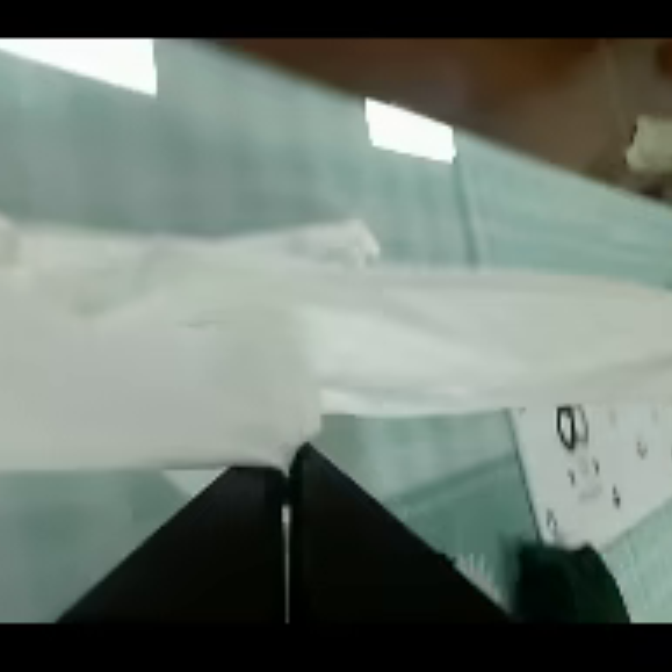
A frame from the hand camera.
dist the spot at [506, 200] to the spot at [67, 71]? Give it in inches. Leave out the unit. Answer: 26.7
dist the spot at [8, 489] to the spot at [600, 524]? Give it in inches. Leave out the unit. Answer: 33.3
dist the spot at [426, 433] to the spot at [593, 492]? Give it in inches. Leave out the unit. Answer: 15.6
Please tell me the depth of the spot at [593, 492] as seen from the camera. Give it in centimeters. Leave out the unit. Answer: 111.5
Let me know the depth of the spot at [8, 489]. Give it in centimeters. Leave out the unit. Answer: 46.9
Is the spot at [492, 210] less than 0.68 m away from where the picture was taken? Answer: no
